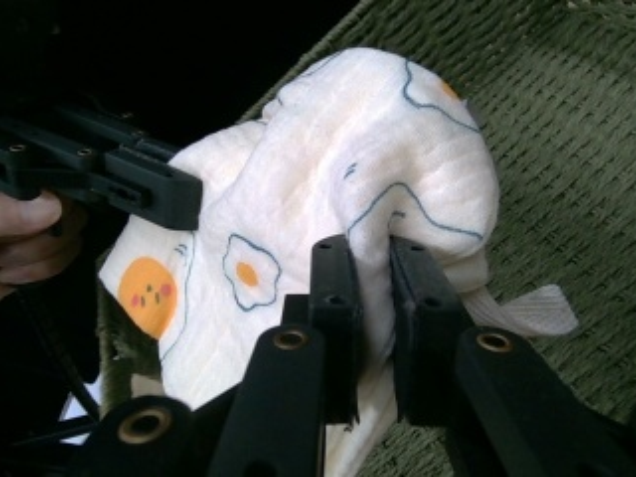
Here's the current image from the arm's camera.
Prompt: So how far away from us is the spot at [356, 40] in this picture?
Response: Along the camera's viewing axis, the spot at [356, 40] is 0.279 m out.

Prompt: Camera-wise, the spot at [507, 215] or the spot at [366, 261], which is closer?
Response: Of the spot at [507, 215] and the spot at [366, 261], the lower depth value goes to the spot at [366, 261].

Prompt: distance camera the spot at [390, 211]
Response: In this image, the depth of the spot at [390, 211] is roughly 0.092 m.

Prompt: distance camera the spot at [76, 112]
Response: Measured from the camera, the spot at [76, 112] is 0.200 m away.

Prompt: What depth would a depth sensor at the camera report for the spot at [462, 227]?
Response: The image puts the spot at [462, 227] at a depth of 0.095 m.

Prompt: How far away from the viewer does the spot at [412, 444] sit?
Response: By my estimate, the spot at [412, 444] is 0.230 m from the camera.

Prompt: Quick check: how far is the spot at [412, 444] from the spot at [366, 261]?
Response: The segment joining the spot at [412, 444] and the spot at [366, 261] has a length of 0.180 m.

